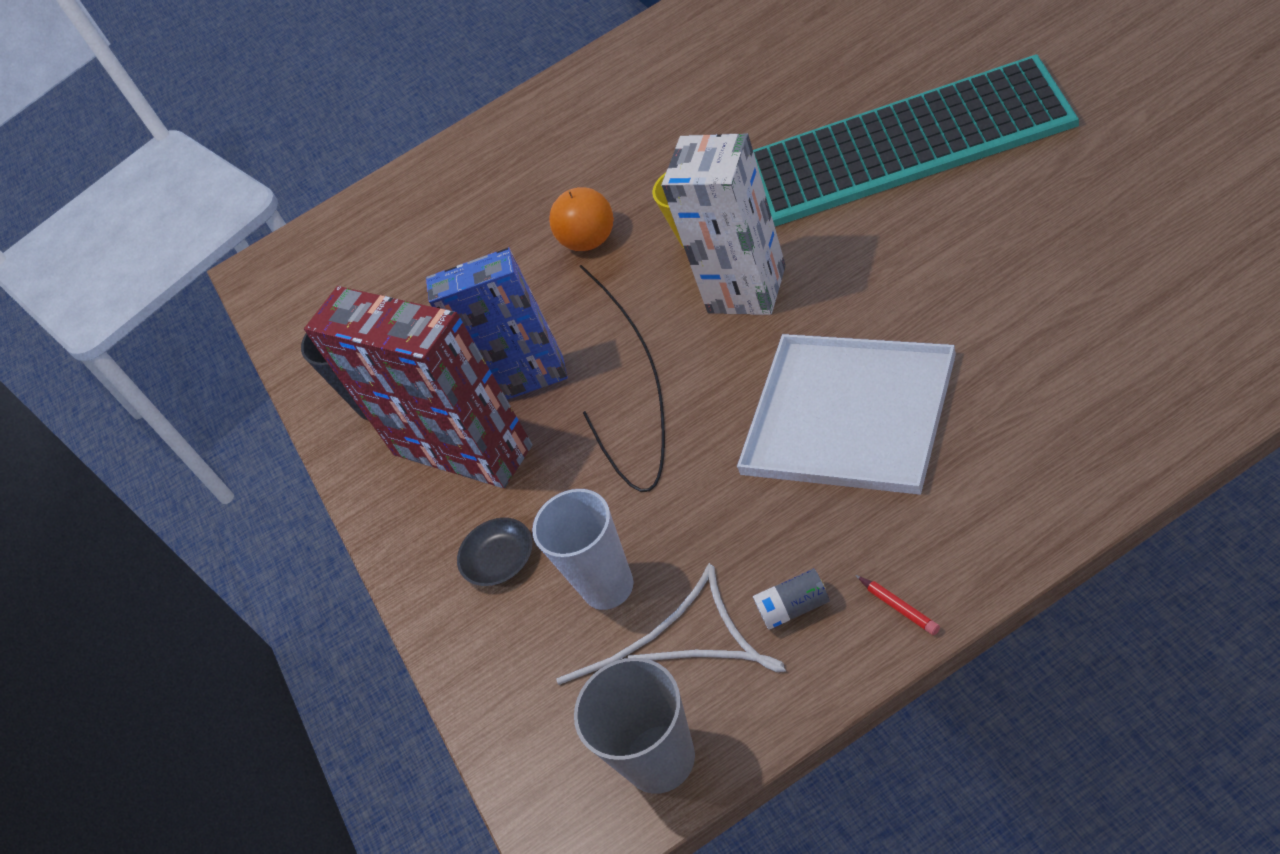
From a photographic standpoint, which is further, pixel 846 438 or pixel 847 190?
pixel 847 190

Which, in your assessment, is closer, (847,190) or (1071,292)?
(1071,292)

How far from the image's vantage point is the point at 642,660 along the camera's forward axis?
1.092m

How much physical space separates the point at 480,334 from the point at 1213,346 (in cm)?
72.2

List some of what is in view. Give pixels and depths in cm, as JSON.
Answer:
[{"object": "box", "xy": [420, 384], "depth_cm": 127.4}, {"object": "cup", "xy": [576, 531], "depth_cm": 124.3}]

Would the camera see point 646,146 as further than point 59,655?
Yes

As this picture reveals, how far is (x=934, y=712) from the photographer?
6.128ft

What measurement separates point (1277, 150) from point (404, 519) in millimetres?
990

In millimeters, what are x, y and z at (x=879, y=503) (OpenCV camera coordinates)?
(225, 72, 1241)

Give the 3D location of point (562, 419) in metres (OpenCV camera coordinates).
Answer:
(-0.084, -0.008, 1.421)

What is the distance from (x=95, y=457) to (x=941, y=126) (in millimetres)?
1949

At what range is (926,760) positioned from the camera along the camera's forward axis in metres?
1.828

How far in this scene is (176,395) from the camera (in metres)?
2.772

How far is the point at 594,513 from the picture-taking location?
1.224m

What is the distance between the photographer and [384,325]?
1.269 m

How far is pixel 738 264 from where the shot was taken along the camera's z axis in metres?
1.377

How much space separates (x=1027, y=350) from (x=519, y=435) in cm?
52.3

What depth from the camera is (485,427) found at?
4.366 ft
